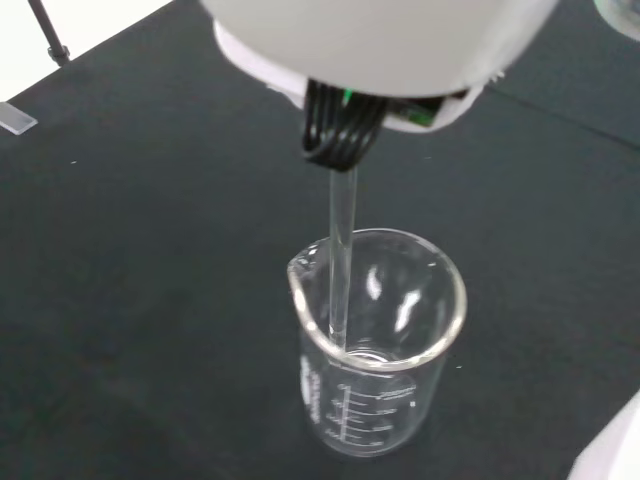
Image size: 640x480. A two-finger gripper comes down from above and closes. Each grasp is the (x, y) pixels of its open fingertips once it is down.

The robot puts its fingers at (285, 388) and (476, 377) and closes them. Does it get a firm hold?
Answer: Yes

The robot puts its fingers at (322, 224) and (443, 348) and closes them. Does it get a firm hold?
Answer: No

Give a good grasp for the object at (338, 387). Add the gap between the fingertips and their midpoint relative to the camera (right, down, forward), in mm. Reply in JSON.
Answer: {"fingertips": [[267, 313], [474, 341]], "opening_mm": 90, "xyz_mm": [20, 38, 266]}

